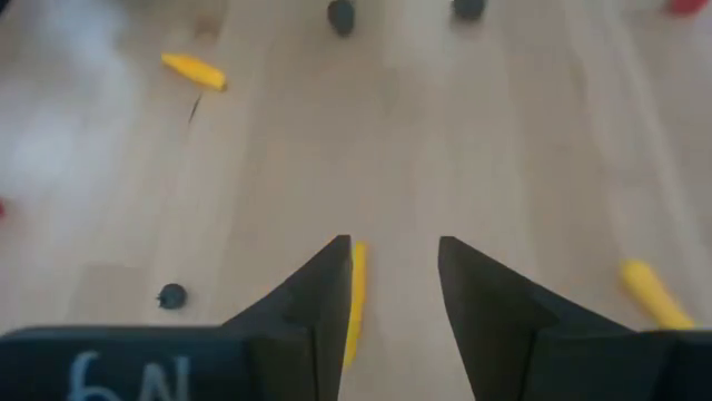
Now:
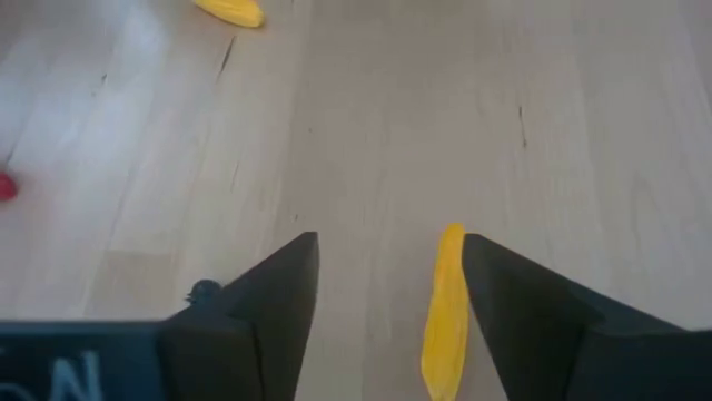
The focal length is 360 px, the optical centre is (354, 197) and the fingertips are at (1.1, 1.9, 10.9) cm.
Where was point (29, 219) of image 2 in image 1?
[16, 239]
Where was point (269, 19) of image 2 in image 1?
[230, 82]
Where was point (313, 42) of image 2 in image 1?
[264, 104]
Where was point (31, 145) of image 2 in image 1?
[20, 174]
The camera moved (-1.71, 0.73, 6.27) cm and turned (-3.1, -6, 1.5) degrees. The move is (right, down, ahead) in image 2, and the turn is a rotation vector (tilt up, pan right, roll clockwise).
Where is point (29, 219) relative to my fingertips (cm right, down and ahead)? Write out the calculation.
In image 1: (16, 239)
Lens distortion: small
Corrected for the turn = (16, 239) rotated by (3.1, 6, -1.5) degrees = (83, 224)
Disparity in x = 83 - 29 = 54 px
Pixels from centre = 83 - 354 = -271 px
Depth = (focal length * move right - pixels from centre * move ahead) / disparity = (360 * (-1.71) - (-271) * 6.27) / 54 = (-615.6 - (-1699.17)) / 54 = 1083.57 / 54 = 20.1 cm
Right of the camera: about -18.4 cm
Down from the camera: about 1.3 cm
From the fingertips = (right, down, depth) - fingertips = (-18.4, 1.3, 20.1) - (1.1, 1.9, 10.9) = (-19.5, -0.6, 9.2) cm
If I closed now, would that point be between the fingertips? no
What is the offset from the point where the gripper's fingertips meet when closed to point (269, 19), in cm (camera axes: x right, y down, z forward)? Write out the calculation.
In image 1: (230, 82)
Lens distortion: small
Corrected for the turn = (230, 82) rotated by (3.1, 6, -1.5) degrees = (266, 67)
Disparity in y = 67 - 19 = 48 px
Pixels from centre = 67 - 197 = -130 px
Depth = (focal length * move down - pixels from centre * move ahead) / disparity = (360 * 0.73 - (-130) * 6.27) / 48 = (262.8 - (-815.1)) / 48 = 1077.9 / 48 = 22.5 cm
Right of the camera = (x - centre x) * depth / focal length = (269 - 354) * 22.5 / 360 = -5.3 cm
Down from the camera = (y - centre y) * depth / focal length = (19 - 197) * 22.5 / 360 = -11.1 cm
From the fingertips = (right, down, depth) - fingertips = (-5.3, -11.1, 22.5) - (1.1, 1.9, 10.9) = (-6.4, -13.0, 11.6) cm
If I closed now, would that point be between the fingertips? no
